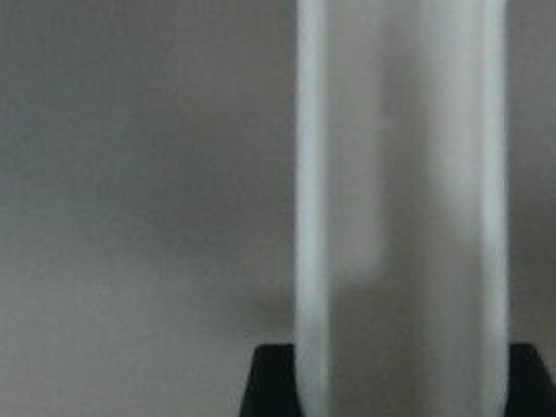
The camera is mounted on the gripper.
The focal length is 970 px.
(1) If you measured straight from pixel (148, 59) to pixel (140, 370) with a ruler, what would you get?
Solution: 3.3 inches
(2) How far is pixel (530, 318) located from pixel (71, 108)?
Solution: 5.3 inches
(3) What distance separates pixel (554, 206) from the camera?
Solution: 10.0 inches
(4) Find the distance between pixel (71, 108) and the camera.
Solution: 10.2 inches
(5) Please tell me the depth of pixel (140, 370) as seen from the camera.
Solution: 10.6 inches
